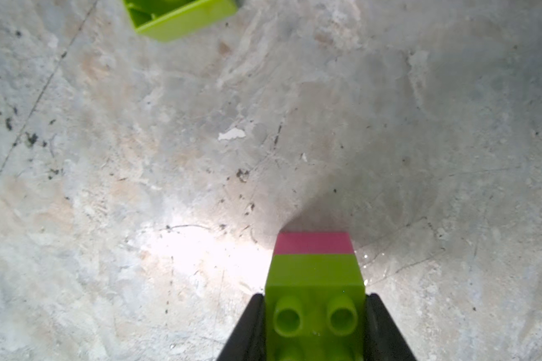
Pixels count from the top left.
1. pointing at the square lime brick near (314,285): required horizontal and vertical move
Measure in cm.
Right 0.1 cm, up 1.5 cm
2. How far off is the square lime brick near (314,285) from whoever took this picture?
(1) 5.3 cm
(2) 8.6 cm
(2) 8.6 cm
